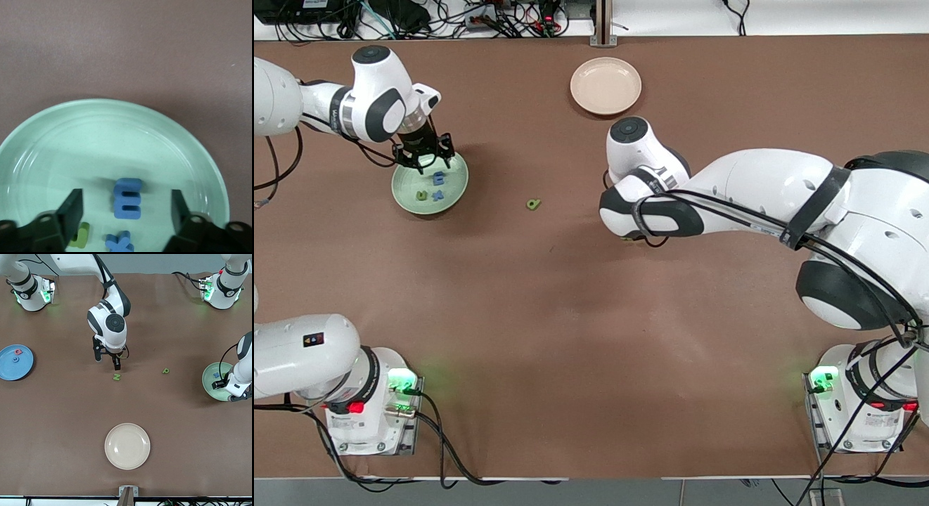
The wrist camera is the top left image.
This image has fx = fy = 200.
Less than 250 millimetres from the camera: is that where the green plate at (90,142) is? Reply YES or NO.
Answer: YES
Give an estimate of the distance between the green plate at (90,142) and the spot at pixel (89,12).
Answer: 103 millimetres
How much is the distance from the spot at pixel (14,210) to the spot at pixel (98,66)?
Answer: 150 millimetres
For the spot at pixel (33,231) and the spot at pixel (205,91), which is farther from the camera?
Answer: The spot at pixel (205,91)
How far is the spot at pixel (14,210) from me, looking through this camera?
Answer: 190 millimetres
